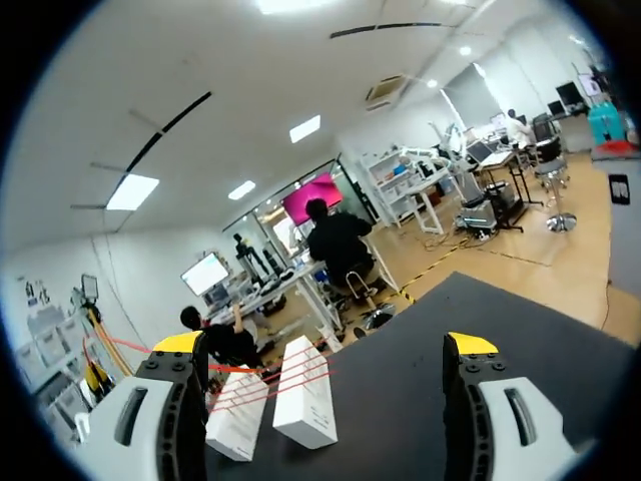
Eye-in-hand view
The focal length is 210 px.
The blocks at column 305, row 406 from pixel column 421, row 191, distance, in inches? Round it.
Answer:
My estimate is 115 inches.
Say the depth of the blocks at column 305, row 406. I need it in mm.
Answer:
Roughly 288 millimeters from the viewpoint.
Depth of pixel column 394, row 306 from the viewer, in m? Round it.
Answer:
Approximately 1.93 meters.
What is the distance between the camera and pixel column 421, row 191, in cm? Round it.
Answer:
I'd estimate 267 centimeters.
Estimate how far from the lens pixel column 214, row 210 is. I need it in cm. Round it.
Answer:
I'd say 462 centimeters.
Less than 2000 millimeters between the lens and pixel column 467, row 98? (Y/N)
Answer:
N
